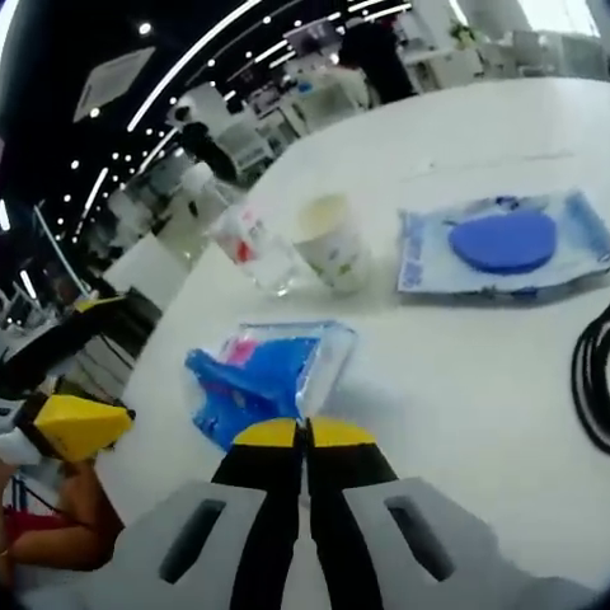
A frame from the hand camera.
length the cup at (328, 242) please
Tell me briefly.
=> 94 mm, roughly.
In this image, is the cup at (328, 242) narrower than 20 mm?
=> nope
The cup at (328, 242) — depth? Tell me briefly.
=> 211 mm or so.
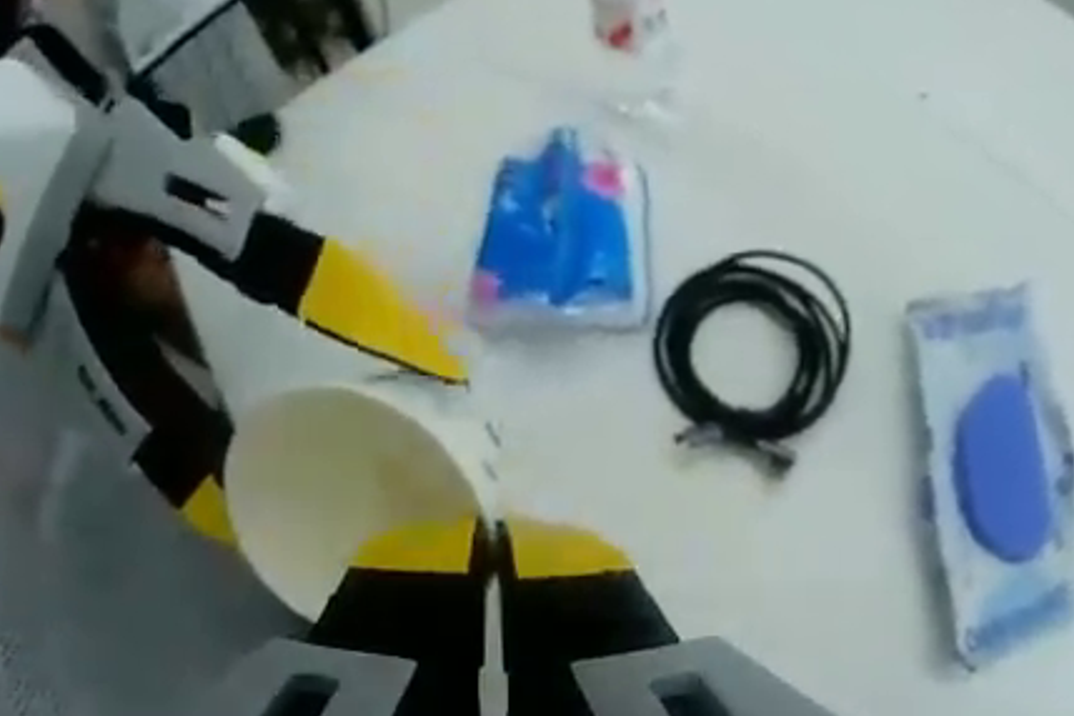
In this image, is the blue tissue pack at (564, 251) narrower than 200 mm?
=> yep
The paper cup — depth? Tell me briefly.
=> 118 mm or so.
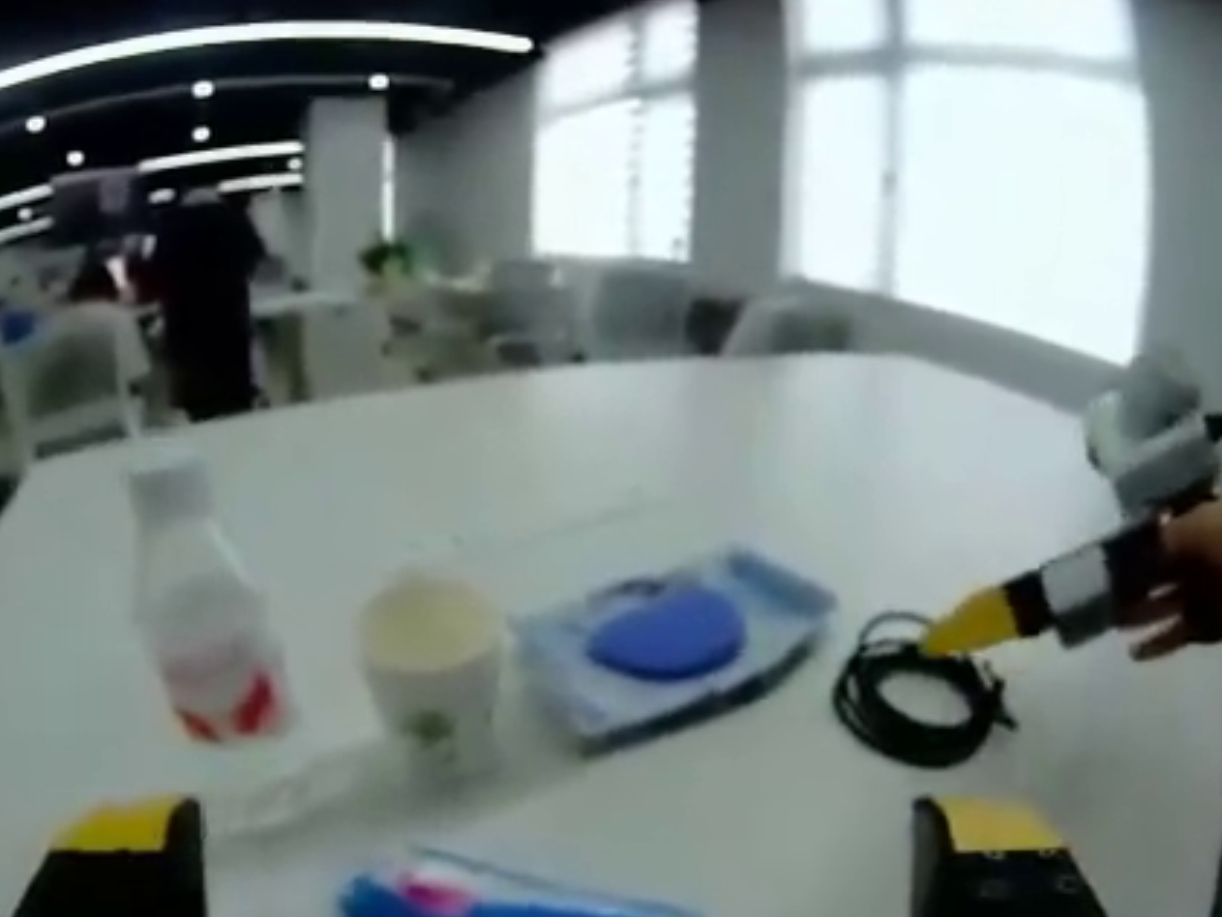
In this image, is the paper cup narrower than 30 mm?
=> nope
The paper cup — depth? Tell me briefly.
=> 265 mm or so.
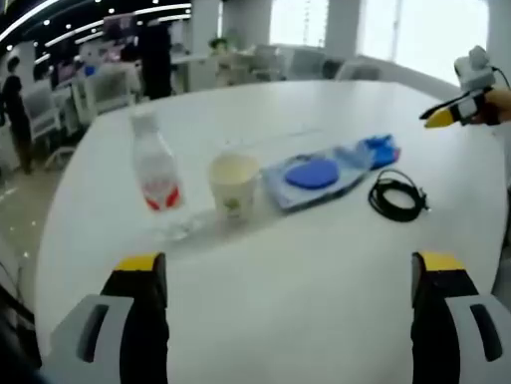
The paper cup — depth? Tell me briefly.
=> 263 mm or so.
